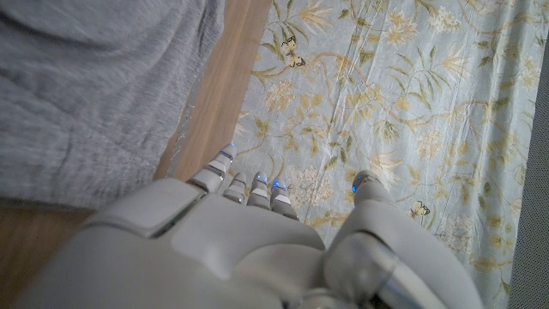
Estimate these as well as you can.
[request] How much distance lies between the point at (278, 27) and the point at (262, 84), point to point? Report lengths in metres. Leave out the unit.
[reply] 0.157
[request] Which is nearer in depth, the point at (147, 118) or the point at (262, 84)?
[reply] point at (147, 118)
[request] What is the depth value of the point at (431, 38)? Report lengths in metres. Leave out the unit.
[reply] 0.555
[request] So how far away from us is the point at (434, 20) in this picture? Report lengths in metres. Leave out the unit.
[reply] 0.559
